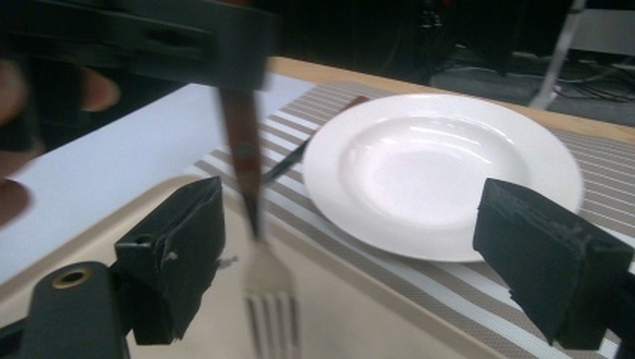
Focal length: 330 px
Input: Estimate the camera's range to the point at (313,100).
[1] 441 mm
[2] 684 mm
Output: 1
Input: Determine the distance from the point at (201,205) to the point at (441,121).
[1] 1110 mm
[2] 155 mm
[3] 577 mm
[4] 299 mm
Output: 4
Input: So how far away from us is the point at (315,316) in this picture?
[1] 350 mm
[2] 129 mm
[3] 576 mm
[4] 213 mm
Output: 4
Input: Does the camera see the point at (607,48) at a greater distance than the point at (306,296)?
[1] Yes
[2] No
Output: 1
